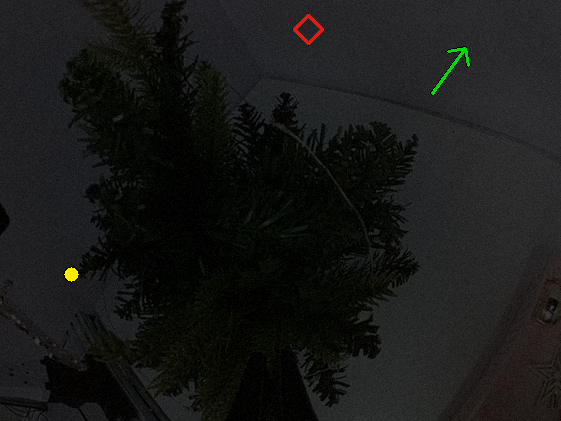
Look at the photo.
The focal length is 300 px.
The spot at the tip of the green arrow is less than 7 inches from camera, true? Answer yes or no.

no

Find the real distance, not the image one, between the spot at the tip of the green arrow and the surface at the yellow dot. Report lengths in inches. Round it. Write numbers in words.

thirty-three inches

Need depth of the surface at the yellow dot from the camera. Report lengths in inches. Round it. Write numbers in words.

twenty-one inches

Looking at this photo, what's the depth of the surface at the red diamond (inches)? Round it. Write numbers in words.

twenty inches

